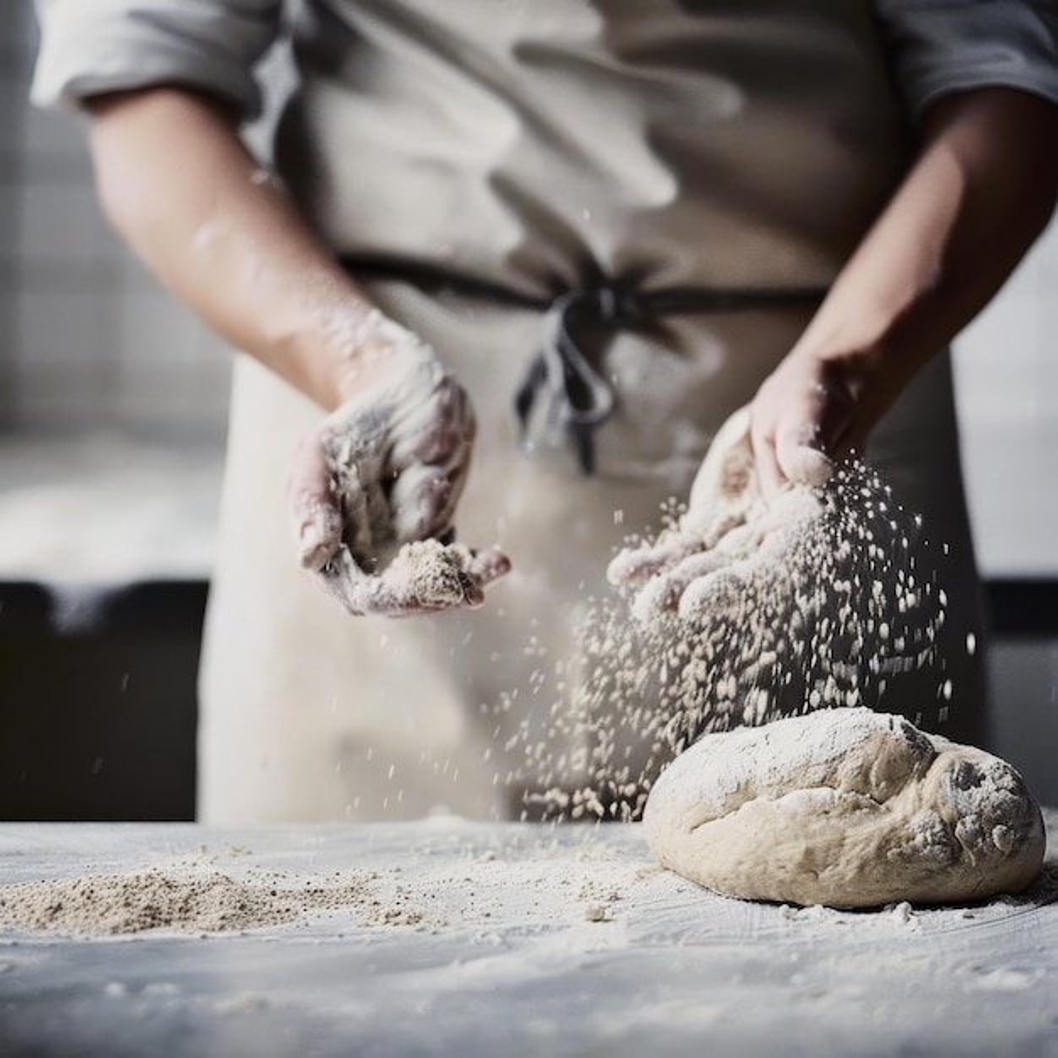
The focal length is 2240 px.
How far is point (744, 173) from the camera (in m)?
1.599
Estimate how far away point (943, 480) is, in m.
1.636
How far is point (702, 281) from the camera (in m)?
1.596
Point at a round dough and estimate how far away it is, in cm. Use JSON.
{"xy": [844, 813], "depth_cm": 124.7}
